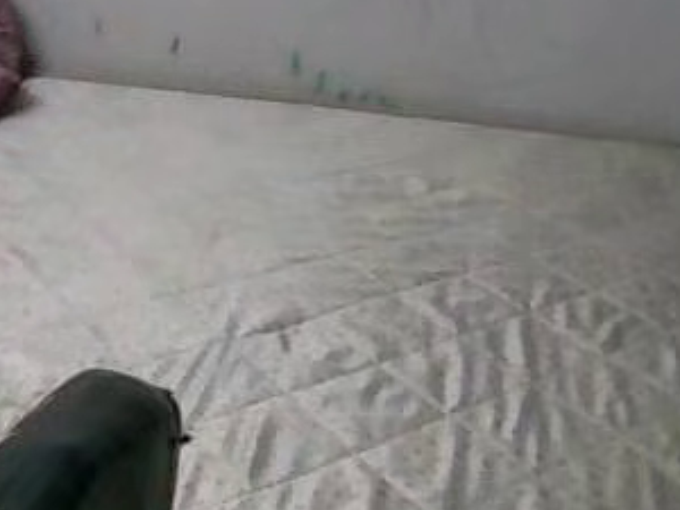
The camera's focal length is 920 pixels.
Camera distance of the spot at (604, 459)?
72.3 centimeters
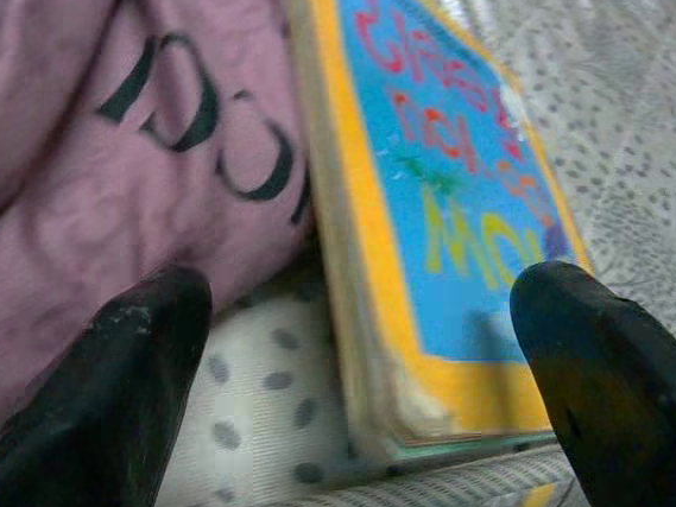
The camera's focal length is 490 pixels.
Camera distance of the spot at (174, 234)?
9.6 centimeters
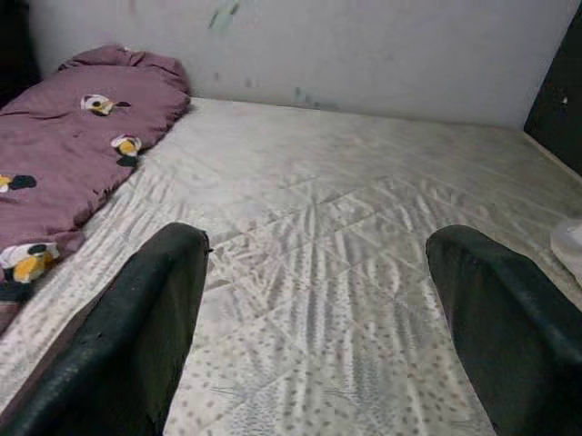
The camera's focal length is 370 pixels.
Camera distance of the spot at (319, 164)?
101.7 centimeters
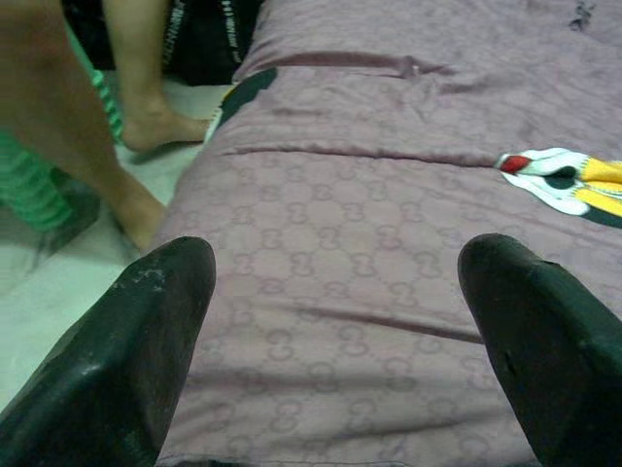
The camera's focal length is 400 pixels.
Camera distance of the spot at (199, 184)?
27.3 centimeters
